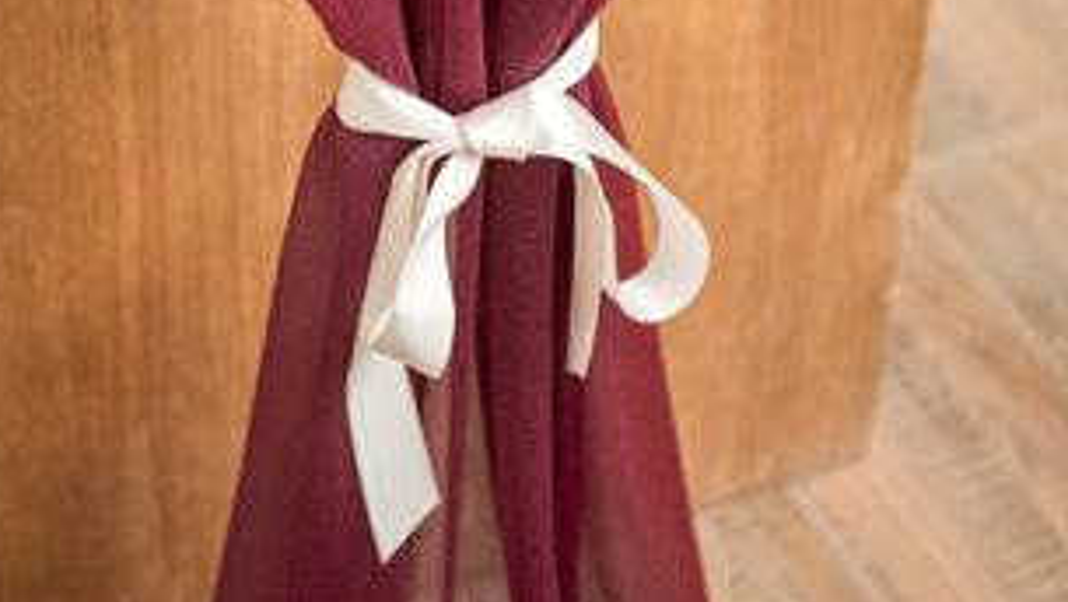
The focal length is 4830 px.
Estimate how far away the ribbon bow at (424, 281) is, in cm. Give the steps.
Endpoints: (380, 77), (380, 562)
Real size: about 17.0 cm
Size in pixels = 562 - 77 = 485 px
Depth = focal length * real size / size in pixels = 4830 * 17.0 / 485 = 169.3 cm
